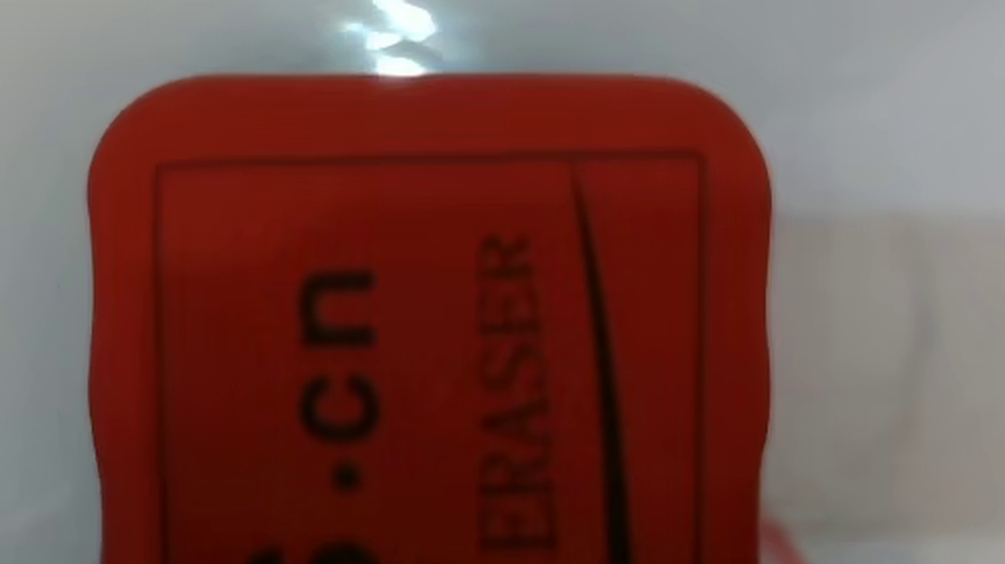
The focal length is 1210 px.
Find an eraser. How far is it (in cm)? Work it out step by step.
Location: (417, 339)
Edge pixels: (94, 437), (764, 437)
Apparent span = 764 - 94 = 670 px
Physical span ≈ 4.9 cm
Distance from the camera = focal length × physical span / apparent span = 1210 × 4.9 / 670 = 8.8 cm
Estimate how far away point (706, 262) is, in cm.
8.8
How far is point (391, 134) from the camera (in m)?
0.087
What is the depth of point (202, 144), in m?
0.087
